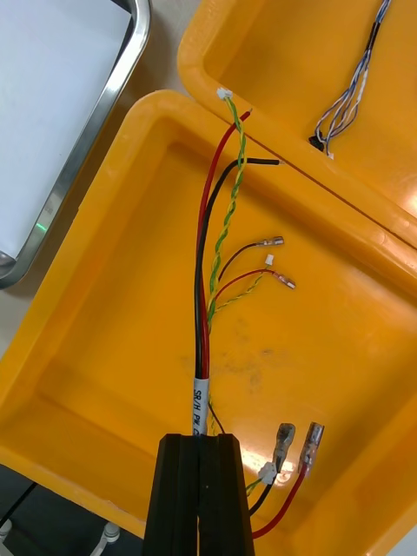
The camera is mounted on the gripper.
Quick one: the surface at column 170, row 169 nearer the lens than the surface at column 177, row 414?
yes
Determine whether the surface at column 228, row 422 or the surface at column 197, row 14 is closer to the camera.
the surface at column 197, row 14
How far is the surface at column 69, row 46 from me, looking through this camera?
around 0.253 metres
At what distance from the camera does the surface at column 126, row 344 appear?
around 0.313 metres
